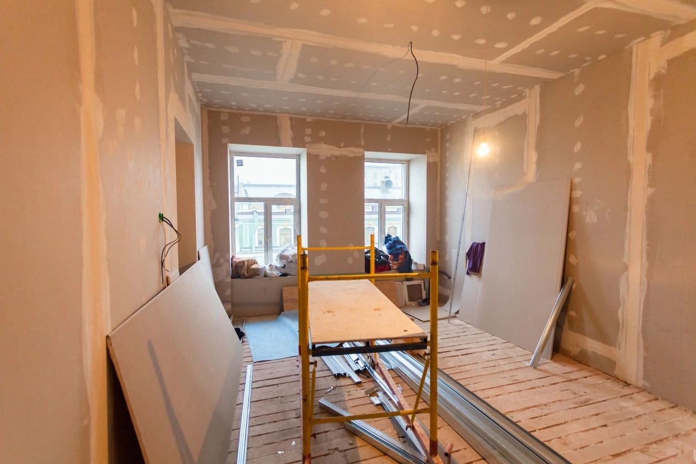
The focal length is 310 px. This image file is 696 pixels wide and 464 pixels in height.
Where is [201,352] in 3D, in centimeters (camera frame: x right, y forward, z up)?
(-91, 194, -75)

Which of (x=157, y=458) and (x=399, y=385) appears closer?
(x=157, y=458)

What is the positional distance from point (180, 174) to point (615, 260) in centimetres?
398

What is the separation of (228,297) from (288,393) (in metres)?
1.97

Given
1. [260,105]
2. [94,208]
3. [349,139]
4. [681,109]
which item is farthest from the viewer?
[349,139]

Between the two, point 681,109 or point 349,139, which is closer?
point 681,109

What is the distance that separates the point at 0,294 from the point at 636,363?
3575 mm

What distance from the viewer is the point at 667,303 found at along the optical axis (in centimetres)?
224

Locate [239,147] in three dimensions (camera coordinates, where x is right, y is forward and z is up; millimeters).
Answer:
(-1461, 4191, 1132)

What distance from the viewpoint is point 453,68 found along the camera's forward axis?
2783 millimetres

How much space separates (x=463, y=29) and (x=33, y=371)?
277cm

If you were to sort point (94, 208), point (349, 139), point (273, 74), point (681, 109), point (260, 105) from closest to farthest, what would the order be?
point (94, 208) < point (681, 109) < point (273, 74) < point (260, 105) < point (349, 139)

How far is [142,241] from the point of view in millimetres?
1504

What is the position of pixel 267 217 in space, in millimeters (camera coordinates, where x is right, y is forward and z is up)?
(-1177, 4570, 216)

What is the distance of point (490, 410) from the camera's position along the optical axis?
2.09 m

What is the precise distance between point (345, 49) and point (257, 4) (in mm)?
749

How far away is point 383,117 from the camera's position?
14.1ft

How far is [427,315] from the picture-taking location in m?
4.13

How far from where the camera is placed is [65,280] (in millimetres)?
884

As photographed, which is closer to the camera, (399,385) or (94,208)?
(94,208)

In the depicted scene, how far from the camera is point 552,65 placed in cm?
273

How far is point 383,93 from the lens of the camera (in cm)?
337

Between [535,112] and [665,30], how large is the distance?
1082 millimetres
